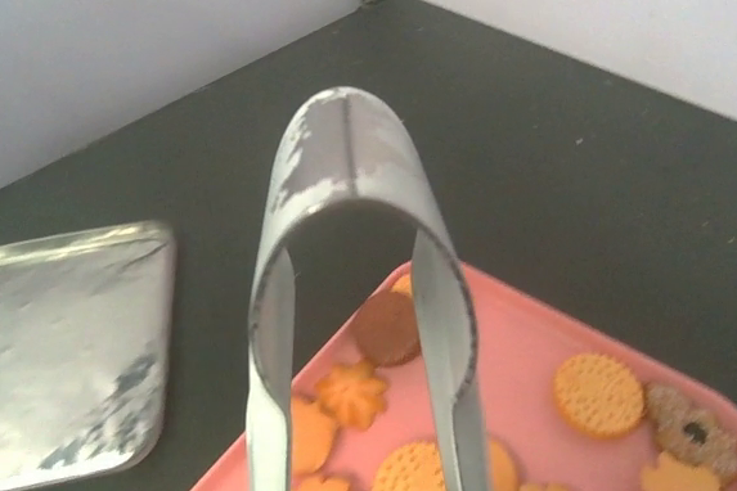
Tell me the width of the orange cookie at [598, 388] in the real world. Answer in millimetres. A rough figure will do. Just the number.
46
From the orange cookie at [598, 388], how far is the pink tray at [530, 337], in millimetres? A rough figure will do. Just the number.
49
What's the camera depth reading for the dark brown cookie at [386, 325], in millimetres? A rough figure will do. Just the number.
322
